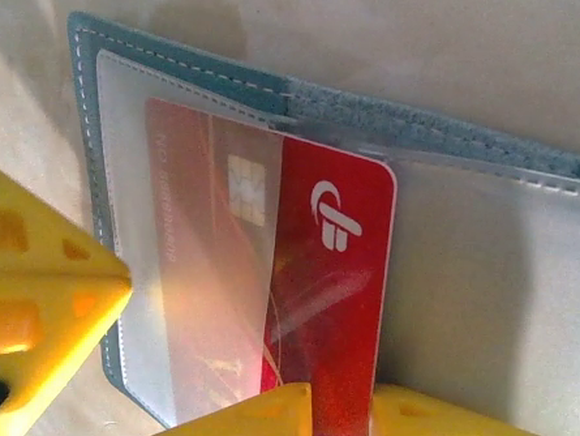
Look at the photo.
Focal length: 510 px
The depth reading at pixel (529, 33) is 6.3cm.
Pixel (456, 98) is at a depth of 7.1cm.
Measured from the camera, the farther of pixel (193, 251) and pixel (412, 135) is pixel (193, 251).
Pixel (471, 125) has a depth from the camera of 7.1cm.
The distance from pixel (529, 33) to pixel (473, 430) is 5.4cm.
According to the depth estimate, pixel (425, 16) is 7.1cm from the camera.
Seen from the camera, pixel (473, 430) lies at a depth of 7.0cm.
